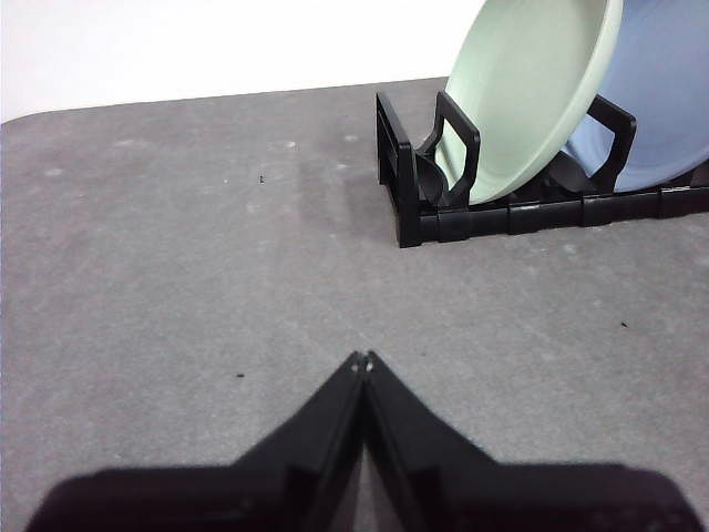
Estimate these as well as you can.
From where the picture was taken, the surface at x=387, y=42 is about 26.6 inches away.
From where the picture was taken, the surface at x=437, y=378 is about 10.3 inches away.
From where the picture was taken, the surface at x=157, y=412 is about 9.9 inches away.
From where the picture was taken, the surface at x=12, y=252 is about 15.0 inches away.
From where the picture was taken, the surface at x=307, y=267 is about 13.7 inches away.
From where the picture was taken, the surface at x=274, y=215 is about 16.0 inches away.
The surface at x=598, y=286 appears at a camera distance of 12.3 inches.
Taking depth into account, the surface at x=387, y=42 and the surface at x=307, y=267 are 17.7 inches apart.
